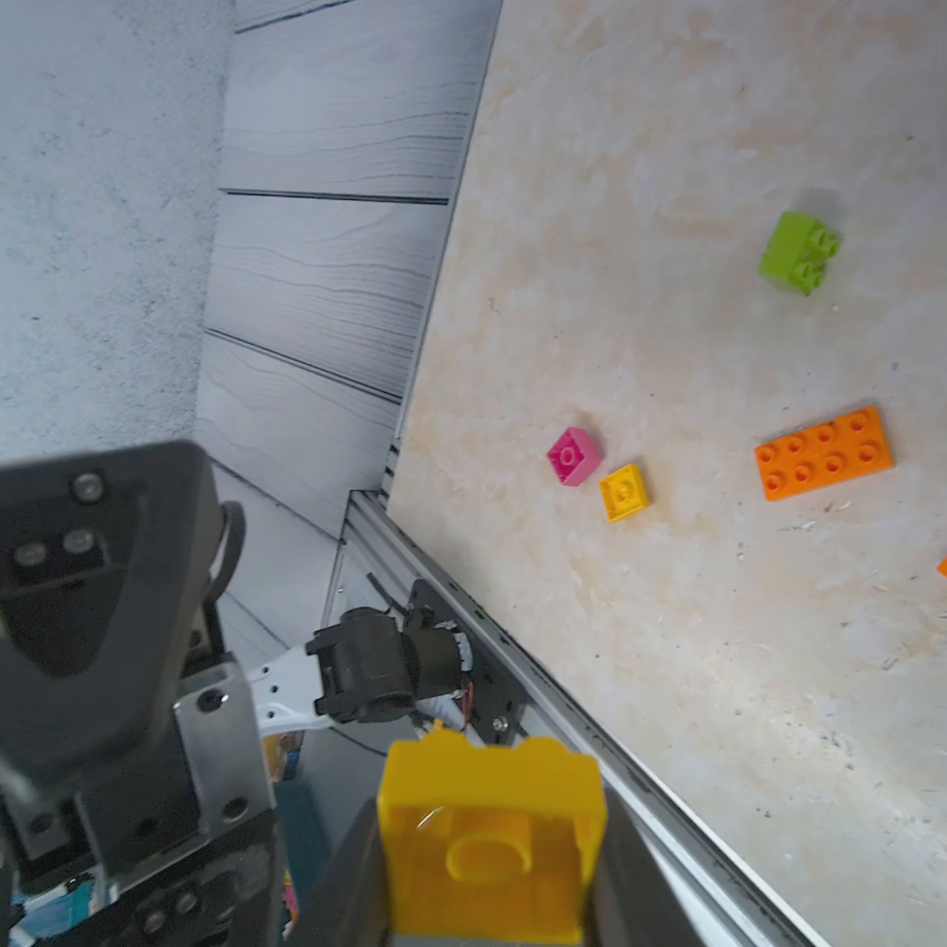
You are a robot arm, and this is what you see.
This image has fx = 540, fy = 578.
Width-wise, the lime green brick @ [799, 250] comes in at 36 millimetres.
